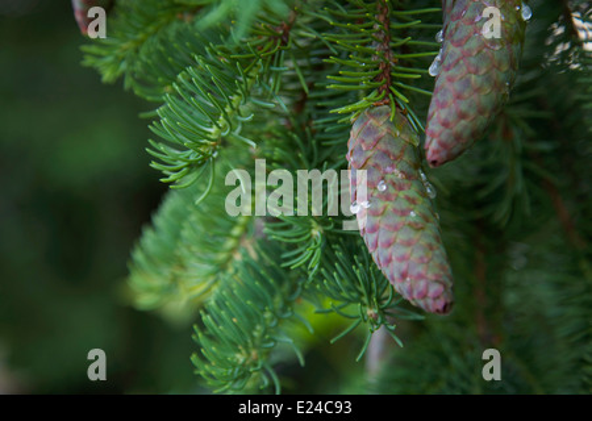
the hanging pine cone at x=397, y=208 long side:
8.0 centimetres.
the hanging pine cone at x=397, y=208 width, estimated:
2.8 centimetres.
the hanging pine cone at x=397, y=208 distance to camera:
29.6 centimetres.
